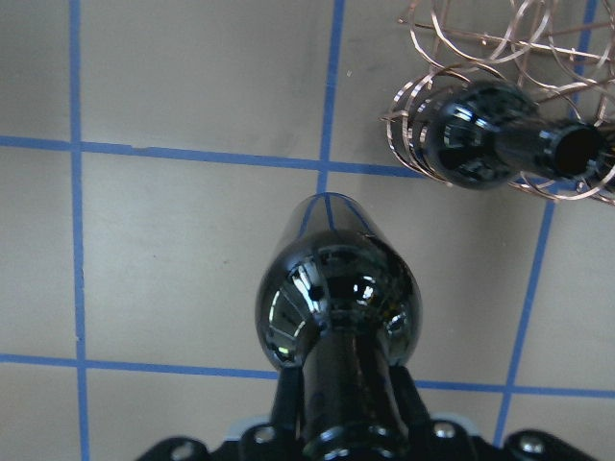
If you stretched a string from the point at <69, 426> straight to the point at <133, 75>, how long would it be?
That's roughly 401 mm.
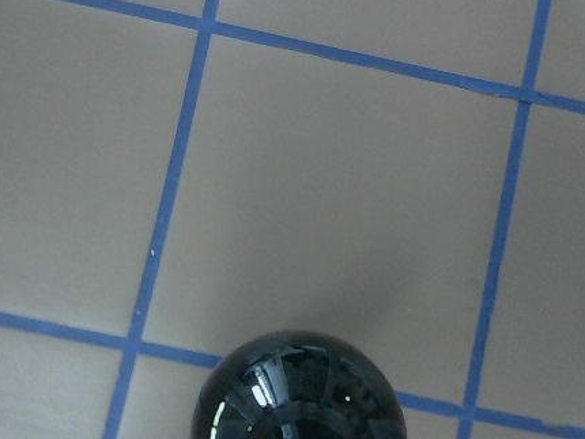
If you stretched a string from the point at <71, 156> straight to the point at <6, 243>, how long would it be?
That's roughly 76 mm.
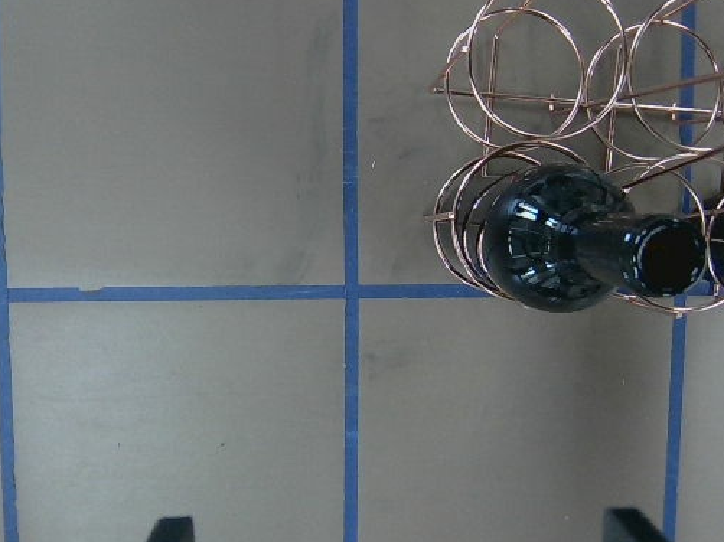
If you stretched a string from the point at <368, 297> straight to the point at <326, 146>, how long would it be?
That's roughly 110 mm.
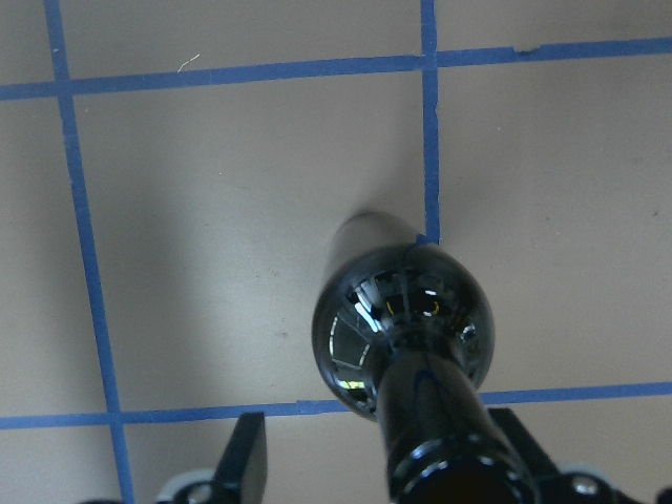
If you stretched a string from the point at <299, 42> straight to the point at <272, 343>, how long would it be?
That's roughly 208 mm.
